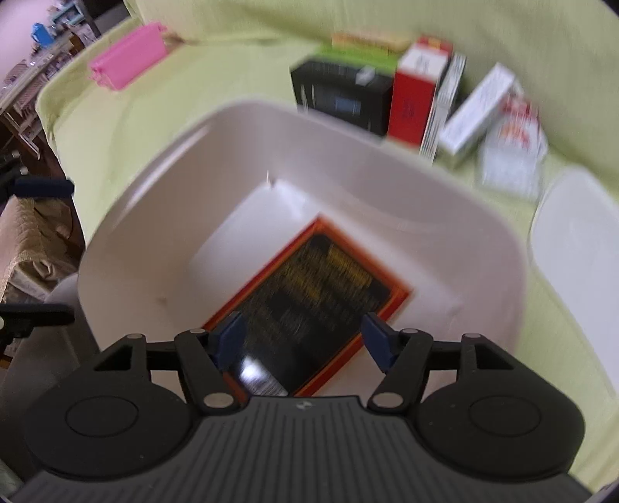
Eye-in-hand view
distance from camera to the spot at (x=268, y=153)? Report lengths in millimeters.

260 mm

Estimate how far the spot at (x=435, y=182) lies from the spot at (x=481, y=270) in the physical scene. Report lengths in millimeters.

71 mm

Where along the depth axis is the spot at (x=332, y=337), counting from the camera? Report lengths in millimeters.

242 mm

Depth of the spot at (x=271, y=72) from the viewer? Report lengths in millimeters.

475 mm

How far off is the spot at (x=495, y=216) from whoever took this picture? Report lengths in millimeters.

140 mm

